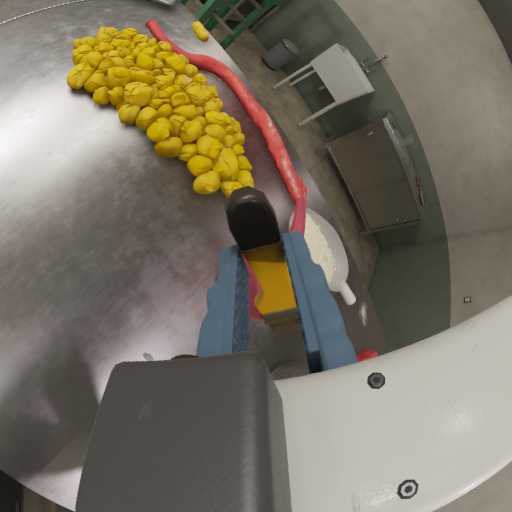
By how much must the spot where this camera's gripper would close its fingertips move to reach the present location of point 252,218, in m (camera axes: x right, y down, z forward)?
(0.005, -0.019, -0.030)

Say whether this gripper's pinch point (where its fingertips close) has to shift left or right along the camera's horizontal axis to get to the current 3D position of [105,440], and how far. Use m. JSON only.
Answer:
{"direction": "left", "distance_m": 0.018}

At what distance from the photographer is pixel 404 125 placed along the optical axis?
1999 mm

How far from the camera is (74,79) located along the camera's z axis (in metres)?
0.221

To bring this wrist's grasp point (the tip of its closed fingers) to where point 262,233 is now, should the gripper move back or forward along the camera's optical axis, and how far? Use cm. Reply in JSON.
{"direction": "back", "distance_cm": 2.1}

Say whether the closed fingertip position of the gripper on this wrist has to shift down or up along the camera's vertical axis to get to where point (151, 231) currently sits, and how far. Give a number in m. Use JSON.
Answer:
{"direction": "up", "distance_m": 0.039}

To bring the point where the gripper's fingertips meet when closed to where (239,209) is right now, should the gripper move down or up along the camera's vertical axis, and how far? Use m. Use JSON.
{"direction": "up", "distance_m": 0.022}

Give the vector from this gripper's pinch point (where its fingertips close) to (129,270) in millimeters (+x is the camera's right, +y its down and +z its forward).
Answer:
(-174, 19, 165)

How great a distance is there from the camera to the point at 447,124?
167.2 centimetres

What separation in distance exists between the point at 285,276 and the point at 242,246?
4.5cm

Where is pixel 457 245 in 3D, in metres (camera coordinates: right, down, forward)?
(2.615, -0.136, 2.265)

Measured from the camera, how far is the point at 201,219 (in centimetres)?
39.3

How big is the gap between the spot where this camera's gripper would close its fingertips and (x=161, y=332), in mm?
254

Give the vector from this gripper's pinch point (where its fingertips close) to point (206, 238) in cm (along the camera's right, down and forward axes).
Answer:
(-7.8, -3.2, 25.9)

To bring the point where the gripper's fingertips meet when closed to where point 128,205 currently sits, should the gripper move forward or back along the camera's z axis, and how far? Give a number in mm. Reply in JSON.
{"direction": "forward", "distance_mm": 173}

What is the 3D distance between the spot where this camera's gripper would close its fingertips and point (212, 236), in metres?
0.279

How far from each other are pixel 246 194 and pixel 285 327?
0.602 feet

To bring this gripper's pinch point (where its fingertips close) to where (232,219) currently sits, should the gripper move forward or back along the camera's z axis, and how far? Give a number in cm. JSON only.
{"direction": "back", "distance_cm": 3.1}

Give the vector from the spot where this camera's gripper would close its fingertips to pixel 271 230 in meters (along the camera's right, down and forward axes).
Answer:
(0.014, -0.014, -0.022)

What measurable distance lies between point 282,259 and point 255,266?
0.016 meters
